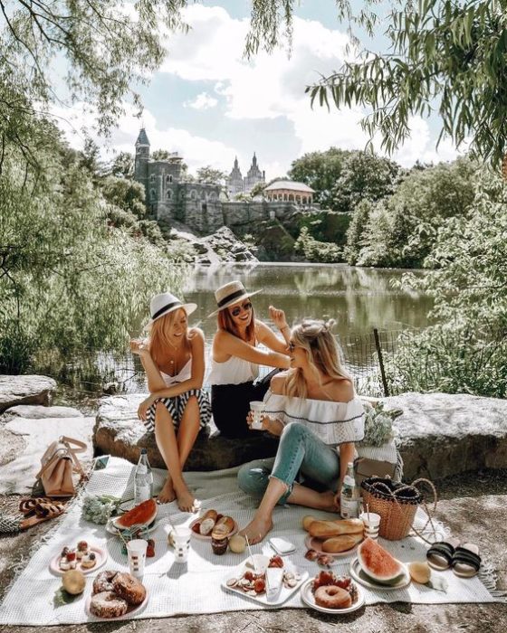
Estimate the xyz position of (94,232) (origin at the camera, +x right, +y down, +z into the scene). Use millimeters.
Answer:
(-2358, -1243, 7934)

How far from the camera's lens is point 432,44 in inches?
106

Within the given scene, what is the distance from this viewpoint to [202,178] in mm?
75750

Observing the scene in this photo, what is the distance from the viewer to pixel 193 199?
181 ft

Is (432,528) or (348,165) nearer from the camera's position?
(432,528)

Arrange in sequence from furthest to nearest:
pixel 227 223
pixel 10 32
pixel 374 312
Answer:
pixel 227 223 → pixel 374 312 → pixel 10 32

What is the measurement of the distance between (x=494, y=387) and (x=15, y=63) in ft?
21.1

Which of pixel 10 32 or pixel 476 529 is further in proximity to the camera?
pixel 10 32

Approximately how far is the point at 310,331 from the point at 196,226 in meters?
53.3

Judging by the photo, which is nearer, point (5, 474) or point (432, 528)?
point (432, 528)

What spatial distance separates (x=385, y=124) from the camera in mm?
3430

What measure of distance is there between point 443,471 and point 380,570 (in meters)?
1.47

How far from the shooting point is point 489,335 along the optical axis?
664cm

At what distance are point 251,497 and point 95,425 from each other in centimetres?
149

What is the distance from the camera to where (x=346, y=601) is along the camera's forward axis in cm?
224

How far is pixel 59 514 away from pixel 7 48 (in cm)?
547

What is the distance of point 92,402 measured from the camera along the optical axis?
27.4 feet

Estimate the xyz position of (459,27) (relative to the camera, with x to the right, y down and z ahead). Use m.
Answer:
(1.03, -1.45, 2.68)

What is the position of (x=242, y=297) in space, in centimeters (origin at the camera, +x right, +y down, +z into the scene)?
(-7, -12, 344)

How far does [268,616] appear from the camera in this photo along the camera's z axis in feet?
7.35

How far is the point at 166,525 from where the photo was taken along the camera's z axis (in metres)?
2.93

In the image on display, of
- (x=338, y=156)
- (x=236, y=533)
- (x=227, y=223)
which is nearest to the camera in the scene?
(x=236, y=533)

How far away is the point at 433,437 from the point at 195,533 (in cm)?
176
